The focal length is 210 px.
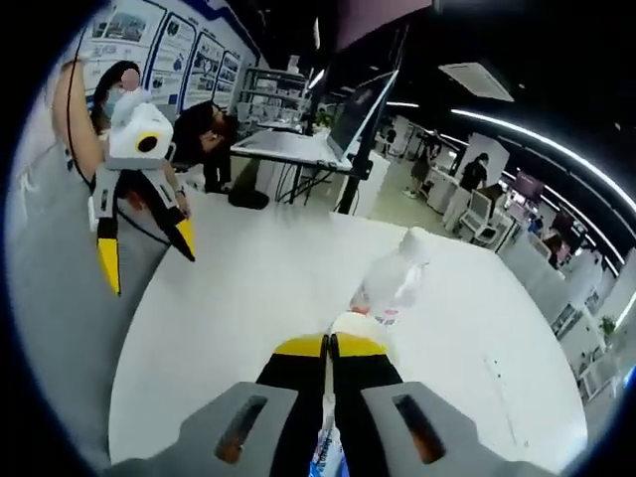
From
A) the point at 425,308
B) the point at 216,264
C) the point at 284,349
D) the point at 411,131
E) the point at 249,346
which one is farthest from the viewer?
the point at 411,131

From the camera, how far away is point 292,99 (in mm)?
3875

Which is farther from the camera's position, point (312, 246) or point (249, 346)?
point (312, 246)

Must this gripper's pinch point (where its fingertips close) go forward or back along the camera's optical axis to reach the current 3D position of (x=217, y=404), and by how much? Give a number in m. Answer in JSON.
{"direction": "back", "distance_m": 0.083}

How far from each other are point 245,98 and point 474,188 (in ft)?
15.871

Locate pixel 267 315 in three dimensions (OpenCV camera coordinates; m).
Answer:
(-0.080, 0.099, 0.259)

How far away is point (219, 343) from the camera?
203 mm

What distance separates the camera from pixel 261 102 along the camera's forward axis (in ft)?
12.515

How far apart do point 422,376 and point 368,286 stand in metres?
0.183

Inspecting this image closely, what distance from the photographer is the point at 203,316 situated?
222 mm

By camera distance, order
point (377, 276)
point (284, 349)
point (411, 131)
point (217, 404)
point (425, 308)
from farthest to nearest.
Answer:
1. point (411, 131)
2. point (425, 308)
3. point (377, 276)
4. point (284, 349)
5. point (217, 404)

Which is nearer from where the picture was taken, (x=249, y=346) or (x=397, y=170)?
(x=249, y=346)

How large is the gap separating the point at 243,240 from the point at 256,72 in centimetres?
494.7

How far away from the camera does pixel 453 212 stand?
9.962 feet

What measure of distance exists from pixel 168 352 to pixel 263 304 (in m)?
0.150

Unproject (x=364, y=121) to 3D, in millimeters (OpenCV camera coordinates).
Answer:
(73, -241, 368)

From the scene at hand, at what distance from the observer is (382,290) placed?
187 millimetres

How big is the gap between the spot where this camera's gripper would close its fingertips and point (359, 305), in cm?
8.5

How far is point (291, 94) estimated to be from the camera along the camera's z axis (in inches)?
150.45

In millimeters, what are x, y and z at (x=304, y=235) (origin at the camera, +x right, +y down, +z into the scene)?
(-49, -14, 441)

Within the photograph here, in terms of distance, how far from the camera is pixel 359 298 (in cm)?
21.1

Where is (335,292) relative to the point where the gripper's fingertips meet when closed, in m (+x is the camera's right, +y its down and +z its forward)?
(0.001, 0.027, 0.204)

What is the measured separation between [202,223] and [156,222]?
0.184 metres

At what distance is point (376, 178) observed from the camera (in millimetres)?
1880

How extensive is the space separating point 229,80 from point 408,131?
4105 millimetres

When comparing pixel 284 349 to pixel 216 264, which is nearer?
pixel 284 349

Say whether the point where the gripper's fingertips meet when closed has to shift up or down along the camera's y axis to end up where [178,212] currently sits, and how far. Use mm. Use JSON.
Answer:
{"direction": "up", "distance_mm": 91}
